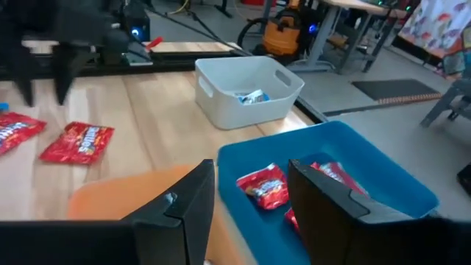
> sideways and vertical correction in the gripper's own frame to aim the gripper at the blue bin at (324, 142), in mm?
right by 154 mm, then down by 118 mm
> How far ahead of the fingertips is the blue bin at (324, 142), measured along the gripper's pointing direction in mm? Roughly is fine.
308 mm
